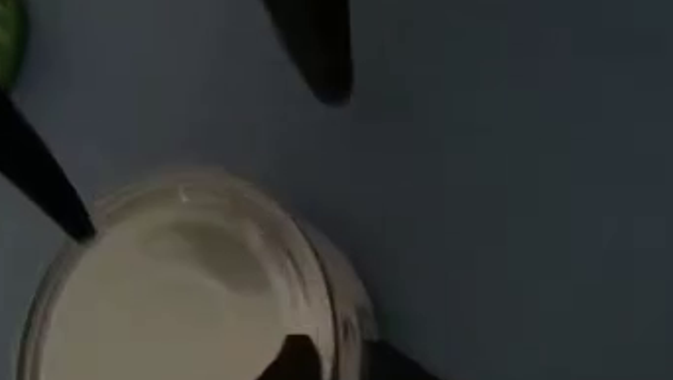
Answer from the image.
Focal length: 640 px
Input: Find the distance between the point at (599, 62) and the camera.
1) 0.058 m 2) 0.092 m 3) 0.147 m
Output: 3
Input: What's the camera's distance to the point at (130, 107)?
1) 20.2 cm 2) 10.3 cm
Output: 1
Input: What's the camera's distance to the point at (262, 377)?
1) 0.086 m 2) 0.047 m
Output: 1
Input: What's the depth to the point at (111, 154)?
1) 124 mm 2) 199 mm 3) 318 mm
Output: 2
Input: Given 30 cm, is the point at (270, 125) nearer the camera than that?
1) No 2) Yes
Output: 2
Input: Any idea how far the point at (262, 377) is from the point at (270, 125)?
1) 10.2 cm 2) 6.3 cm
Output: 1
